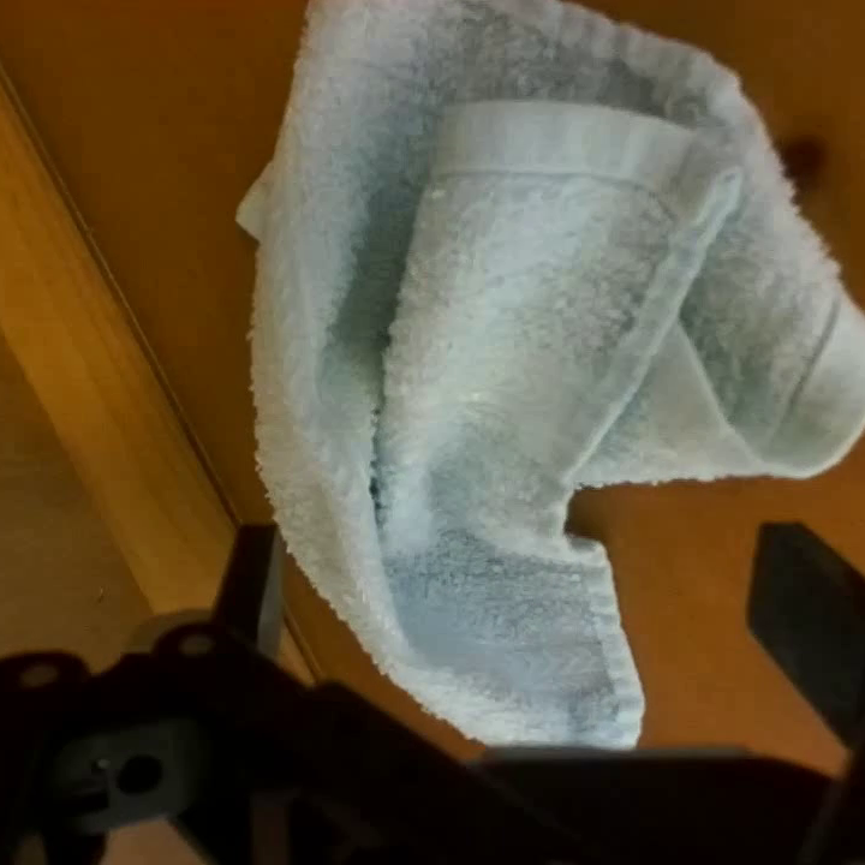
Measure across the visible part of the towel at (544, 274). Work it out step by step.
True span: about 14.3 cm
Edge pixels: (315, 587), (706, 54)
Span in pixels = sqrt((706 - 315)^2 + (587 - 54)^2) = 661 px
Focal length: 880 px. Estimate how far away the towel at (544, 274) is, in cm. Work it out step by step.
Distance = focal length * true span / span in pixels = 880 * 14.3 / 661 = 19.0 cm
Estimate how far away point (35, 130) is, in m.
0.292
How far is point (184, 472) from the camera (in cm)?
29.8
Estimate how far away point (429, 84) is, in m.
0.190
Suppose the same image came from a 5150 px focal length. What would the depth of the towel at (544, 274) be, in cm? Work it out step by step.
Distance = focal length * true span / span in pixels = 5150 * 14.3 / 661 = 111.4 cm
